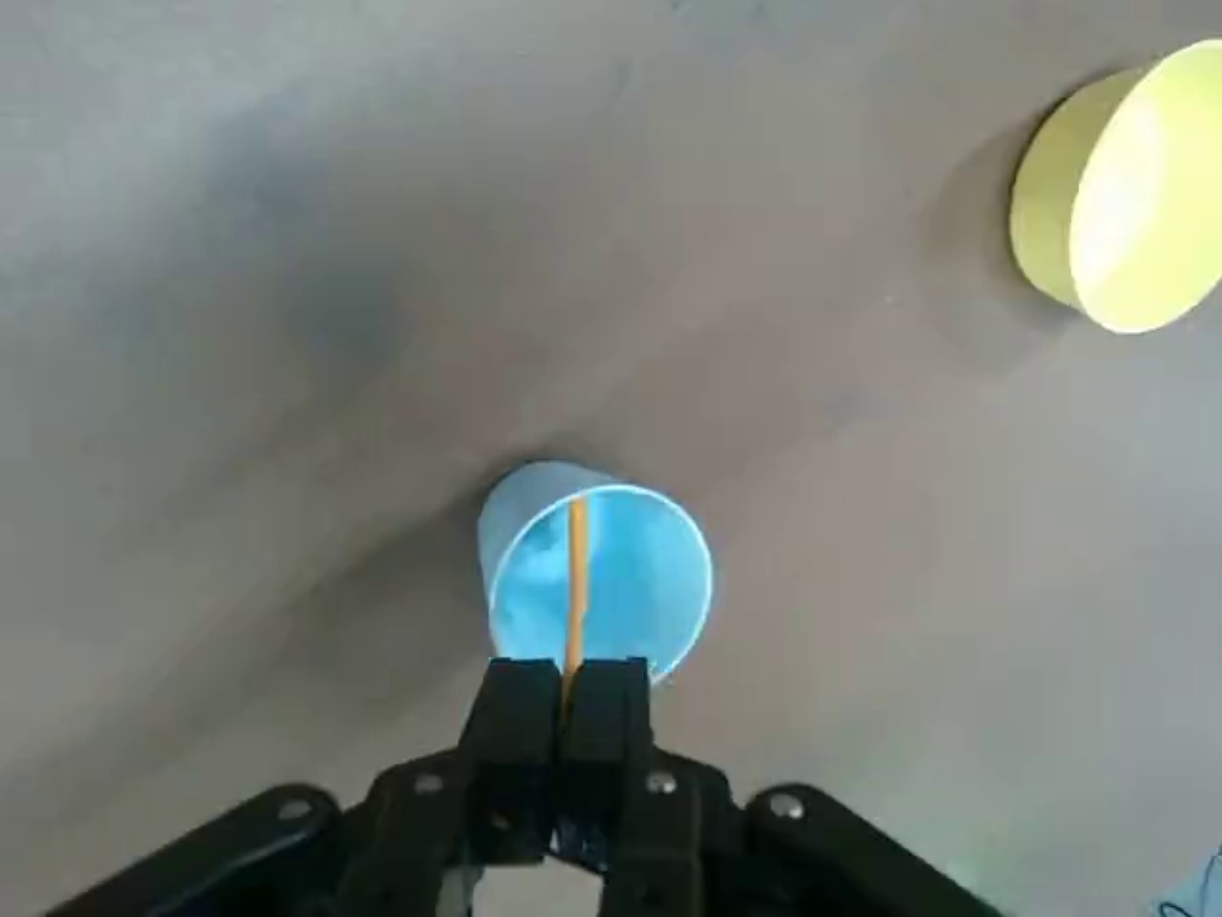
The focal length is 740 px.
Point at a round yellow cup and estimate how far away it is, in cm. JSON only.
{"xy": [1117, 182], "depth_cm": 35.5}
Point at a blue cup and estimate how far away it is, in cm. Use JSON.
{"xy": [652, 562], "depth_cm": 28.9}
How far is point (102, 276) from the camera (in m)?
0.230
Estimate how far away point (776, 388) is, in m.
0.337
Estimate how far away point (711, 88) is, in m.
0.275
